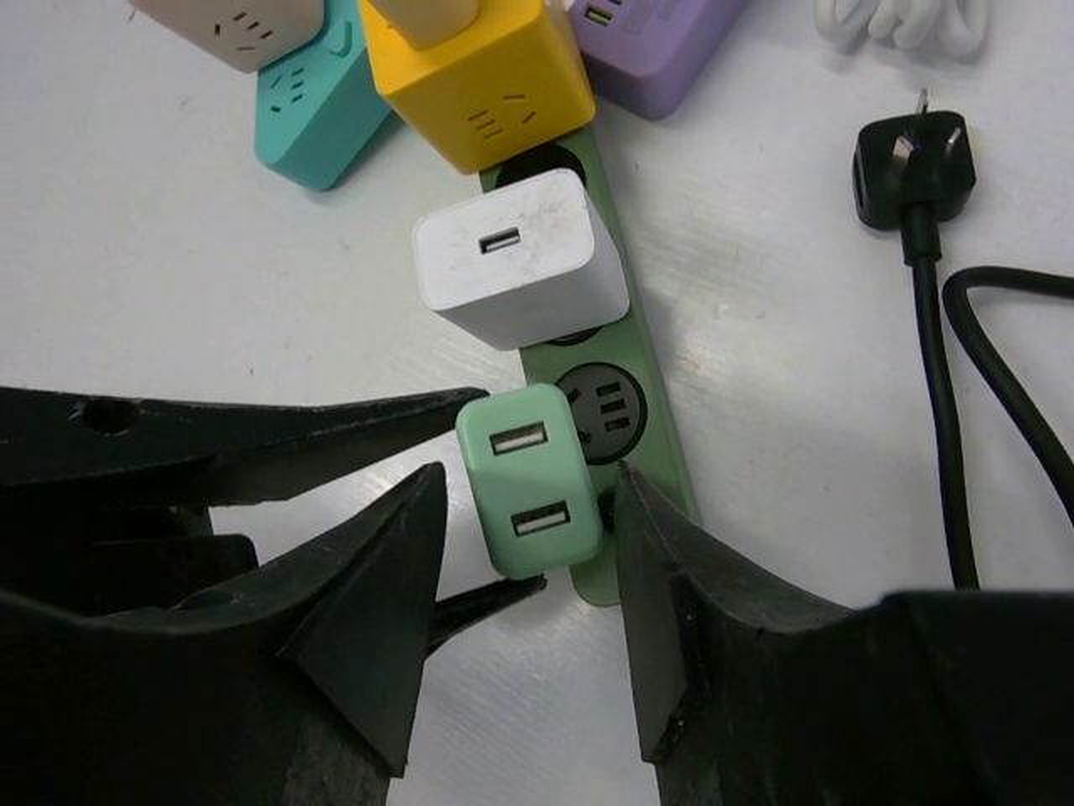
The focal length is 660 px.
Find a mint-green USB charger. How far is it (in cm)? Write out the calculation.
Position in the image: (531, 486)
Endpoints: (507, 393), (553, 567)
Size in pixels = sqrt((553 - 507)^2 + (567 - 393)^2) = 180 px
Real size: about 3.8 cm
Depth = focal length * real size / size in pixels = 660 * 3.8 / 180 = 13.9 cm
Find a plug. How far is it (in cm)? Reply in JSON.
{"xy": [646, 49], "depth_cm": 24.6}
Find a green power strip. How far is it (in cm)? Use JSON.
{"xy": [606, 370], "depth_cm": 23.4}
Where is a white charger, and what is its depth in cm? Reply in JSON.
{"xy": [521, 267], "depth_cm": 18.7}
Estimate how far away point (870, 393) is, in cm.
23.4
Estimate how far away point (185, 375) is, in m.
0.336
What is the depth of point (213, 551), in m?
0.170
